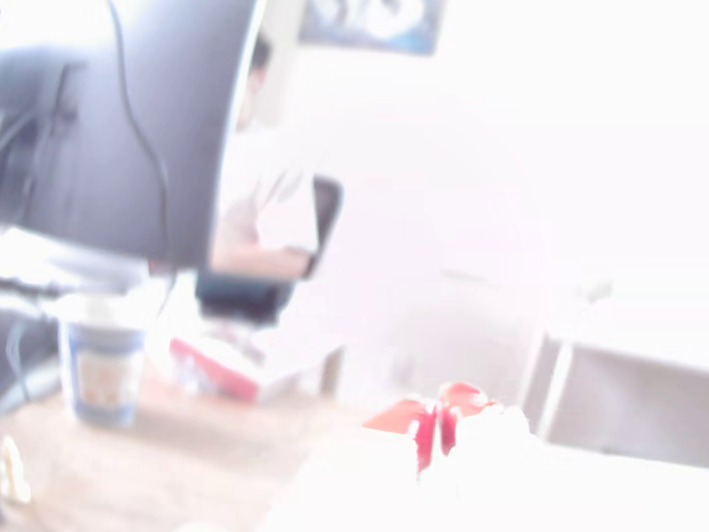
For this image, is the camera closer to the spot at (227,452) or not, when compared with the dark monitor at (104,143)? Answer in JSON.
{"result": true}
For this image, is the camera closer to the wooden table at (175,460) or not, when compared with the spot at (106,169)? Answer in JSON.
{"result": true}
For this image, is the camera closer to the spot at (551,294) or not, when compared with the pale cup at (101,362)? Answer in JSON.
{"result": false}
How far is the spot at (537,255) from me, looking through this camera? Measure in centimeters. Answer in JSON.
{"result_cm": 185.2}
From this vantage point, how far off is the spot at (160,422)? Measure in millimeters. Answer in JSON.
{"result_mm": 469}
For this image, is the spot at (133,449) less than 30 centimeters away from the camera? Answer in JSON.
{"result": false}
